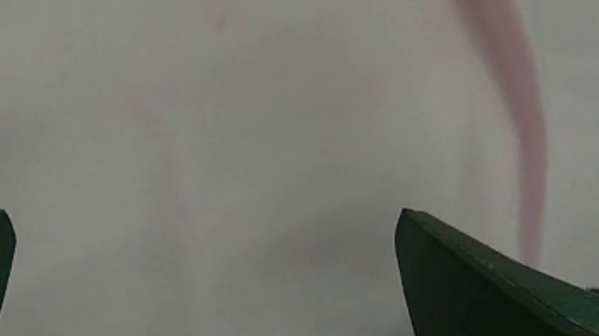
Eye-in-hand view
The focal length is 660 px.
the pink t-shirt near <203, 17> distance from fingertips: 7.2 inches
